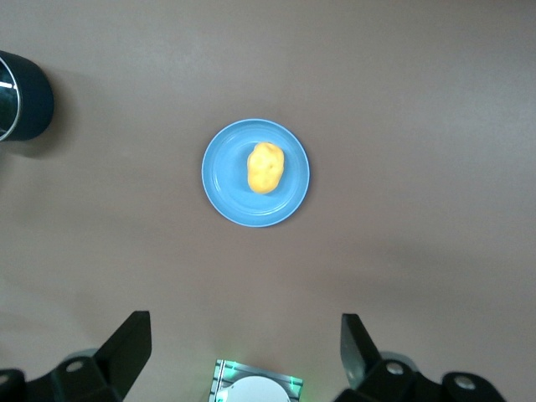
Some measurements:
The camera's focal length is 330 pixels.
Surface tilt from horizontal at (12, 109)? 2°
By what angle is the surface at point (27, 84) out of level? 89°
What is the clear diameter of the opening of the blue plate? 7 inches
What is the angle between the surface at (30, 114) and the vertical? 2°
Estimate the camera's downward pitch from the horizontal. 77°
